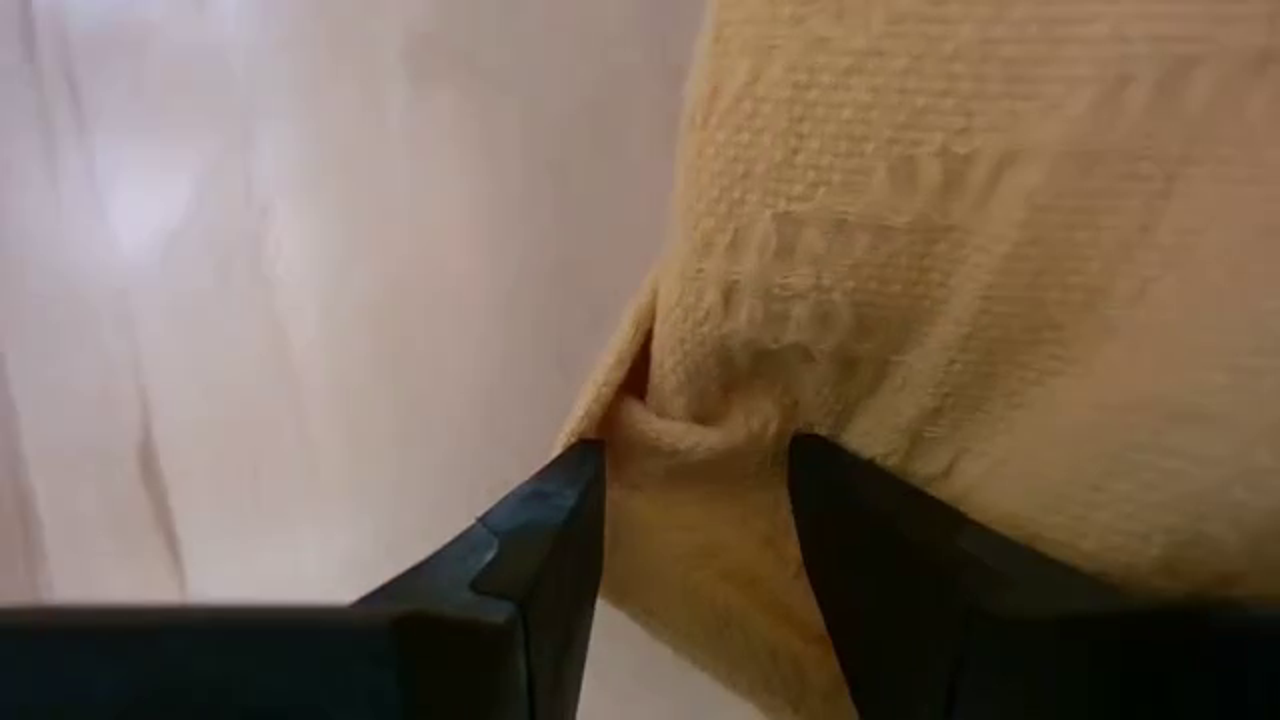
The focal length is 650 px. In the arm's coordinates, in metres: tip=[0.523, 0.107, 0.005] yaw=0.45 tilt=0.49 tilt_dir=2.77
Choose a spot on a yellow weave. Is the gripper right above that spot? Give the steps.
Yellow weave: pixel (961, 261)
Spot straight below the gripper: (701, 473)
Offset right in the picture ~ 0.038 m
Offset up in the picture ~ 0.034 m
Picture right, in the arm's axes = (cos(yaw), sin(yaw)) = (cos(0.45), sin(0.45)) = (0.900, 0.435)
Picture up, in the arm's axes = (-sin(yaw), cos(yaw)) = (-0.435, 0.900)
Move = offset right * picture right + offset up * picture up = 0.038 * (0.900, 0.435) + 0.034 * (-0.435, 0.900) = (0.019, 0.047) m
Target = tip + move = (0.523, 0.107) + (0.019, 0.047) = (0.542, 0.154) m
Length of the move = sqrt(0.019**2 + 0.047**2) = 0.051 m
Lined up (within 0.02 m)? 0.051 >= 0.02, so no
